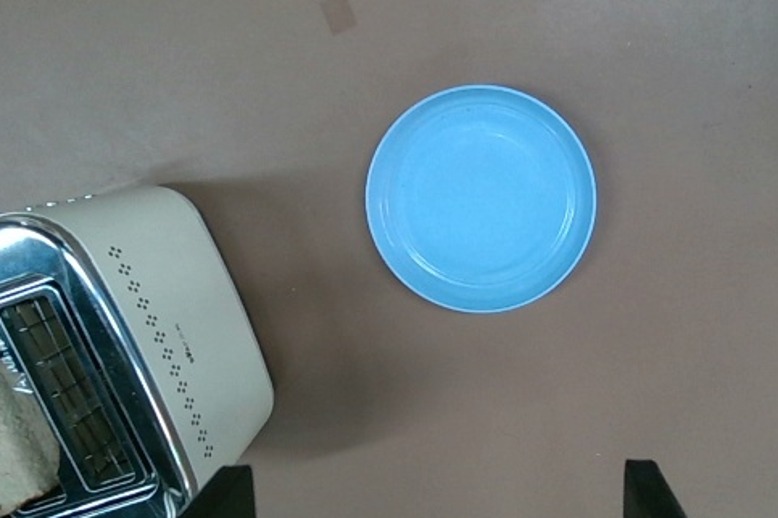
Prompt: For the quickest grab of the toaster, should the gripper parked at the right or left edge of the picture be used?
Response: Left.

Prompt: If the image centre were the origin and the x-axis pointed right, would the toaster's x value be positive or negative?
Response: Negative.

